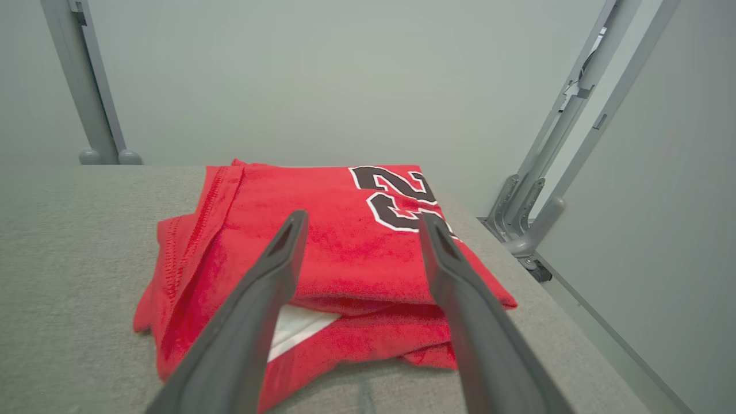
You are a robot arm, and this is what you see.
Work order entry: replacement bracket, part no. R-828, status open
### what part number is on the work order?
R-828

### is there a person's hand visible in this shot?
No, none visible

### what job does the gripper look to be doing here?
Folding or picking up clothing

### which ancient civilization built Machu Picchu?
The Inca built Machu Picchu in the 15th century.

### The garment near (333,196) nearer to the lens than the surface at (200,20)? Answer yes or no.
yes

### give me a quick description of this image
A loosely folded red garment with black and white numbers lies on a grey surface between two gripper fingers, with pale panels and metal posts behind it.

